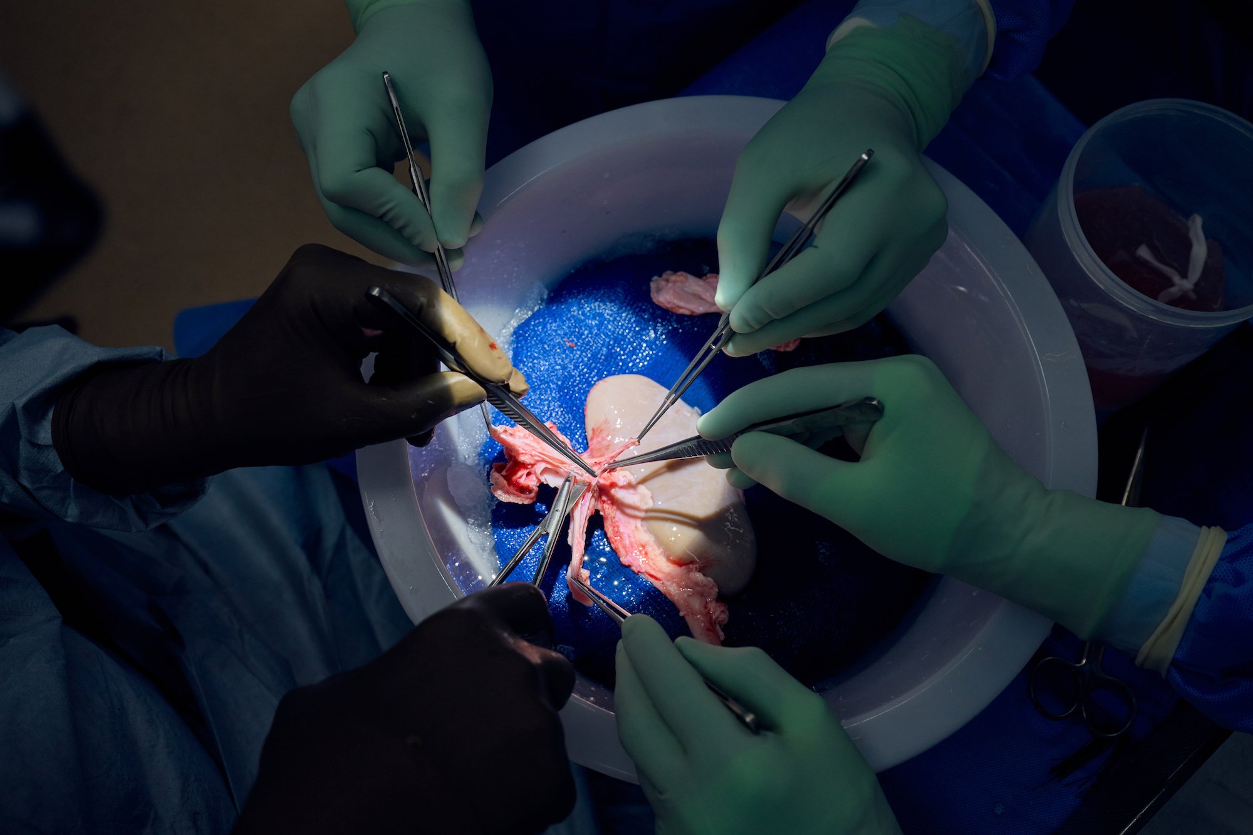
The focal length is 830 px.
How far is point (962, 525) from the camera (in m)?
0.388
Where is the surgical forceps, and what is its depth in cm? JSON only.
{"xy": [426, 203], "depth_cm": 41.3}
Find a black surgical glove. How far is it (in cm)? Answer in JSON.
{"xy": [278, 384], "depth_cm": 38.3}
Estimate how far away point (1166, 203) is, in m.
0.471
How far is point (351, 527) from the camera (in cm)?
52.3
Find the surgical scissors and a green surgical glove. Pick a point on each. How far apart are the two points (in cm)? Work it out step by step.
Surgical scissors: pixel (1094, 651), depth ≈ 42.4 cm
Green surgical glove: pixel (937, 490), depth ≈ 38.8 cm
Offset in the image plane ≈ 12.7 cm
Depth offset = 42.4 − 38.8 = 3.6 cm
Straight-line distance = √(offset in the image plane² + depth offset²) = √(12.7² + 3.6²) = 13.2 cm
